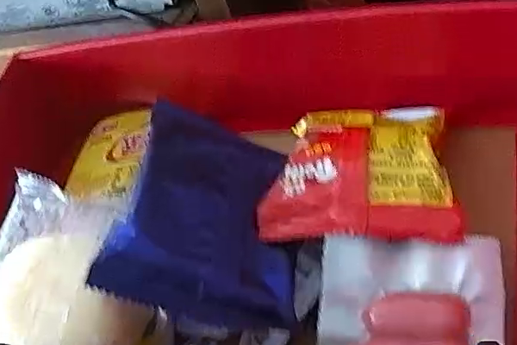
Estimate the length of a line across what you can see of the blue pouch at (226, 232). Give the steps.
True size ≈ 6.5 cm
Edge pixels: (132, 195), (293, 258)
Size in the image = √((293 - 132)² + (258 - 195)²) = 173 px
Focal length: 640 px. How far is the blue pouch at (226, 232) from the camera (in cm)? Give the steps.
Distance from the camera = focal length × true size / size in the image = 640 × 6.5 / 173 = 24.0 cm
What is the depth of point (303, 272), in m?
0.24
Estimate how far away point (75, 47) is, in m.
0.30
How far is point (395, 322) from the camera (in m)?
0.22
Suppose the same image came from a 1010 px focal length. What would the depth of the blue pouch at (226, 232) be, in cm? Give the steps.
Distance from the camera = focal length × true size / size in the image = 1010 × 6.5 / 173 = 37.9 cm
